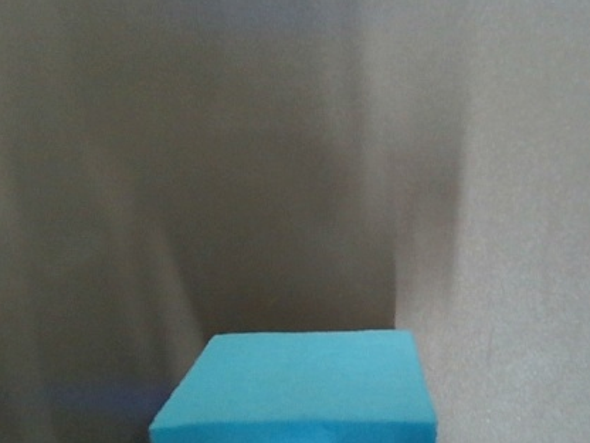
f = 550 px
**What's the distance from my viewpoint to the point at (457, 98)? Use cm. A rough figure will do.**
16

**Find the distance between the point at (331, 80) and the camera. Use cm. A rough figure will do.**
17

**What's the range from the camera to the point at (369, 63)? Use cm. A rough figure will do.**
17

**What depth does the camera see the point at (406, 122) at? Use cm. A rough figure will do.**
17

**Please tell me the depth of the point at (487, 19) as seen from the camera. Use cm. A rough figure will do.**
16

